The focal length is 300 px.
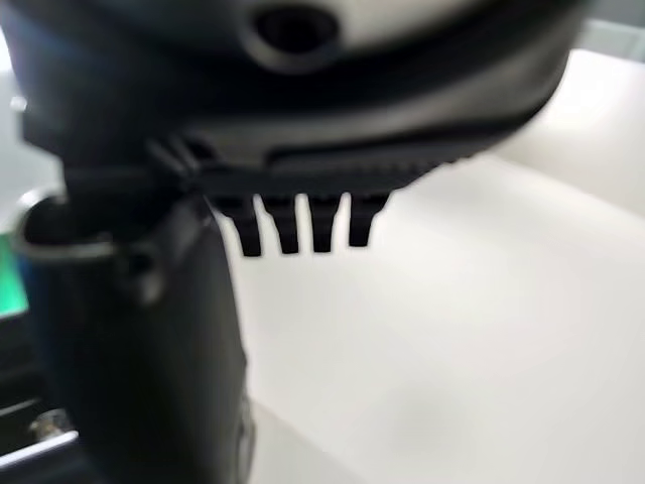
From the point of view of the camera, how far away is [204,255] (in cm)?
7.1

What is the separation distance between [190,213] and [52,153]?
25 mm

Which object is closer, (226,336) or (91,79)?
(91,79)

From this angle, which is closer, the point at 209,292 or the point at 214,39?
the point at 214,39

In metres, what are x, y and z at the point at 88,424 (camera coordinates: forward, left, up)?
(0.066, 0.051, -0.037)

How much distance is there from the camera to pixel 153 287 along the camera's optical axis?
0.061m

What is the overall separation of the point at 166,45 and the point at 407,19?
3.8 cm

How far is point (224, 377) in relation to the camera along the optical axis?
8.4 cm

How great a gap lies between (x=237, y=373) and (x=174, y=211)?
0.182ft

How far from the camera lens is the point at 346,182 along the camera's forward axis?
0.241 ft

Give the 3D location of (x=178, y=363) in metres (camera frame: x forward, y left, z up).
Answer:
(0.070, 0.033, -0.026)

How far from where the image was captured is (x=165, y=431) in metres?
0.068

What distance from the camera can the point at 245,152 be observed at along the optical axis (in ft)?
0.197

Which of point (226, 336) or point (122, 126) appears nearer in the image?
point (122, 126)

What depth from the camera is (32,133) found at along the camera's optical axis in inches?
2.14

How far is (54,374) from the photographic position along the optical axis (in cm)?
6.1

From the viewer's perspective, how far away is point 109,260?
58 millimetres

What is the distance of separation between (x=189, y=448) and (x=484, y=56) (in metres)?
0.100

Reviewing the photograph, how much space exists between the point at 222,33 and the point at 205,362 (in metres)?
0.071

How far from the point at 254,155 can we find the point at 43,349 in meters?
0.057

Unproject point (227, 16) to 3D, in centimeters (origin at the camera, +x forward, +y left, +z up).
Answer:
(4.5, 1.4, 3.5)
